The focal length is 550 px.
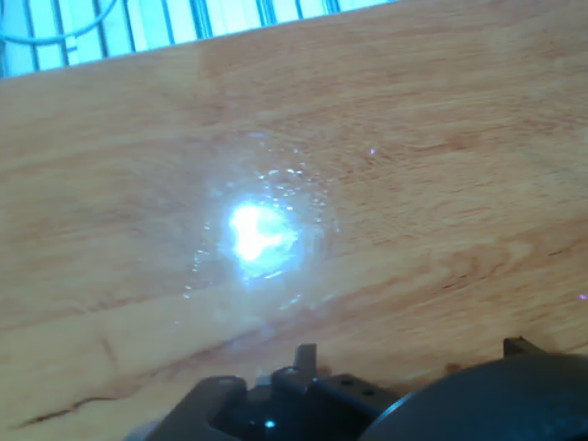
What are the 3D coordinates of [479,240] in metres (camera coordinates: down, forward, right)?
(0.013, 0.360, 0.122)

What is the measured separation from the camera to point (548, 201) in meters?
0.36

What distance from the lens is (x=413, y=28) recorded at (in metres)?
0.38

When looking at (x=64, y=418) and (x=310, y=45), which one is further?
(x=310, y=45)

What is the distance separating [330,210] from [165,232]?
0.11 m

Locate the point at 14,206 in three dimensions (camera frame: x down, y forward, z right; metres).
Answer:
(-0.009, 0.364, -0.179)

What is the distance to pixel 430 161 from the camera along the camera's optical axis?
36.8 cm

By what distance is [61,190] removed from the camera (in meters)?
0.36

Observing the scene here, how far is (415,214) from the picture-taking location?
36.3 cm

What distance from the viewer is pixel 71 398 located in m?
0.35

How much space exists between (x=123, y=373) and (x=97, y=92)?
18.3 cm

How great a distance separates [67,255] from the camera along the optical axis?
35.9 centimetres

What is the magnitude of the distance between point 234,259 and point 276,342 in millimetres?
59

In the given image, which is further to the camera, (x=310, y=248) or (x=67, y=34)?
(x=67, y=34)

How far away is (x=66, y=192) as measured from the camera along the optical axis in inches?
14.37

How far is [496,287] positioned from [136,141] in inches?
10.01

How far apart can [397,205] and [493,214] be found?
6.4 centimetres

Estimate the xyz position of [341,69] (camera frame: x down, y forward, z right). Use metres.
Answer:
(-0.103, 0.378, 0.032)

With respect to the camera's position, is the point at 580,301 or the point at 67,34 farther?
the point at 67,34

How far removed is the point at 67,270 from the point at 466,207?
26.0cm

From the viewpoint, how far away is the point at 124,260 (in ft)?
1.18
